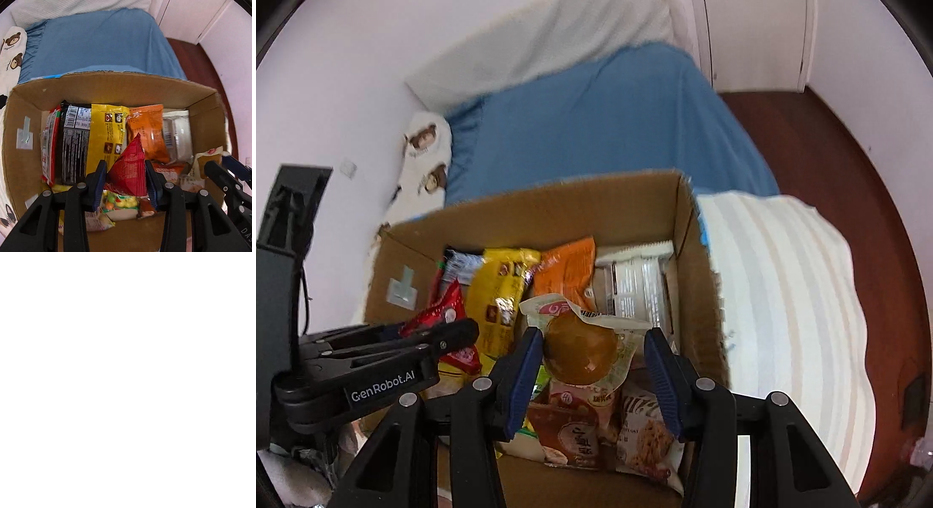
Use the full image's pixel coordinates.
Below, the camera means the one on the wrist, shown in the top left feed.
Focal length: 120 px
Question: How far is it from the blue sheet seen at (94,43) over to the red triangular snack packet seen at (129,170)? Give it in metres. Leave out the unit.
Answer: 0.837

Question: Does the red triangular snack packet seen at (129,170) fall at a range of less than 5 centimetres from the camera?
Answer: Nope.

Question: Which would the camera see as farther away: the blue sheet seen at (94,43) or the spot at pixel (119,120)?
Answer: blue sheet seen at (94,43)

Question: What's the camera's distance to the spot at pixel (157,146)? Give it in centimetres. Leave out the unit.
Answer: 20.6

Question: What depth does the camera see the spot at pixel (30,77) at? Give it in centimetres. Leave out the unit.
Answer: 54.9

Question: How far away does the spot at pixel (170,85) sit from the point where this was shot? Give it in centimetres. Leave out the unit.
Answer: 15.7

